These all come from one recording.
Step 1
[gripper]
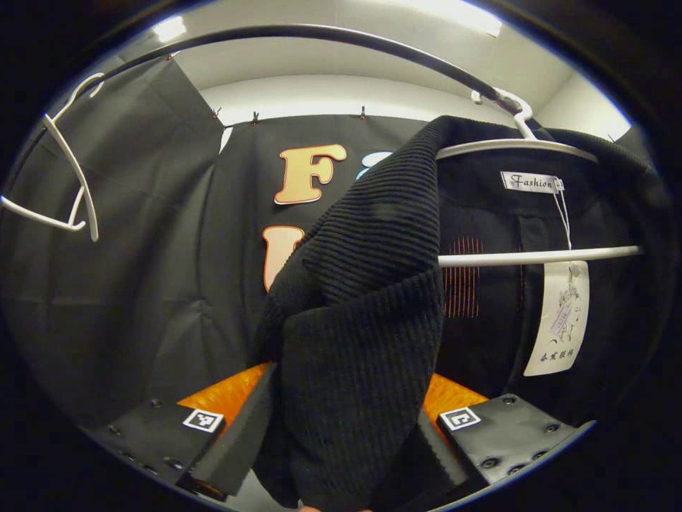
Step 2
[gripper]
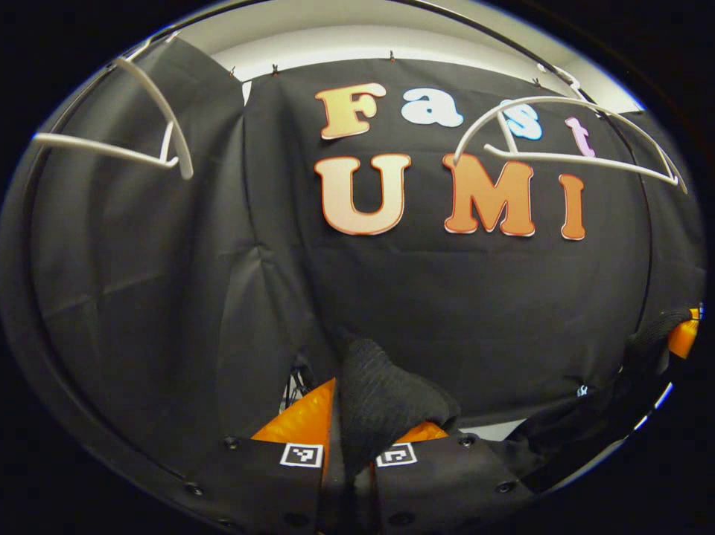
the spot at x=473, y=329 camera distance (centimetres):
81.4
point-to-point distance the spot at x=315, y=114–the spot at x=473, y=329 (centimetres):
115.1
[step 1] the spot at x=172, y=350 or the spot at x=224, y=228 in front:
spot at x=172, y=350
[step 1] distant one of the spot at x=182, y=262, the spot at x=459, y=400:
spot at x=182, y=262
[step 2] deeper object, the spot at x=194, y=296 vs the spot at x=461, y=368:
spot at x=461, y=368
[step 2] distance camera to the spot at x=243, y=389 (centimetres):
69.7
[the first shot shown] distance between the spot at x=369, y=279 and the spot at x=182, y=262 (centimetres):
87.0
